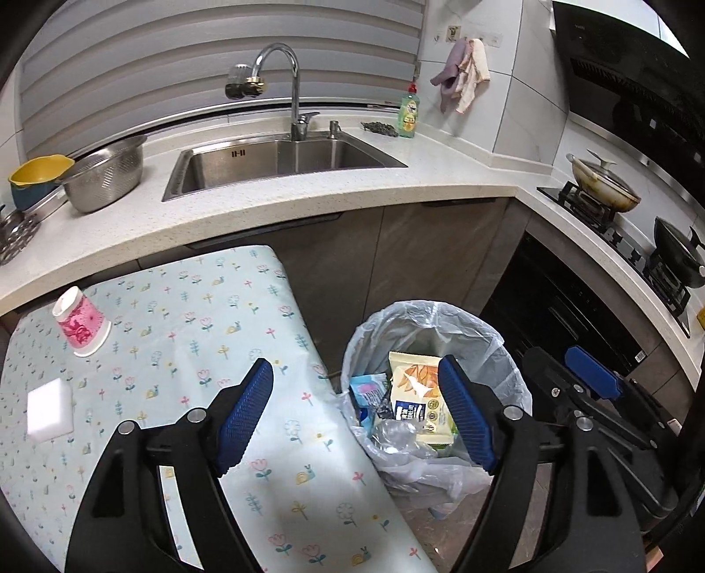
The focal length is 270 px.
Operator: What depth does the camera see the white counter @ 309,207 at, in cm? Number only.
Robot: 46.2
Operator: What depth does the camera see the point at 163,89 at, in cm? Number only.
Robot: 54.7
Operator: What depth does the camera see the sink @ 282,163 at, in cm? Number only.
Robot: 83.0
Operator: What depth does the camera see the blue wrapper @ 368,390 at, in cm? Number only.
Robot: 38.0
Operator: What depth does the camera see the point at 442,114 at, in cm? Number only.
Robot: 88.7
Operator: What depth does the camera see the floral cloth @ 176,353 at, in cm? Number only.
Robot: 27.4
